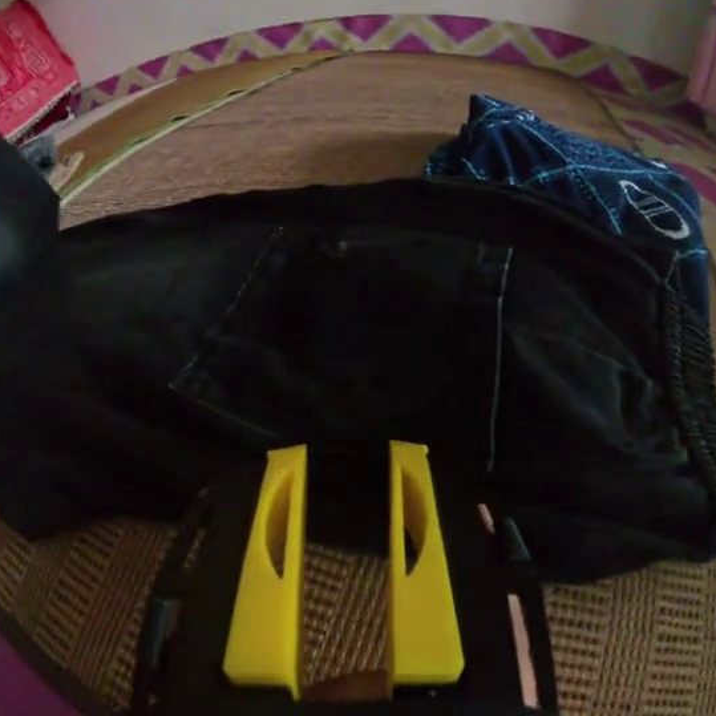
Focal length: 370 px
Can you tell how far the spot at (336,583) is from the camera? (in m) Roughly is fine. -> 0.18 m.
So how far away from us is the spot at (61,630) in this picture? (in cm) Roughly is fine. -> 16 cm.
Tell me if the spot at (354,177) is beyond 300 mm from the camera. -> Yes.
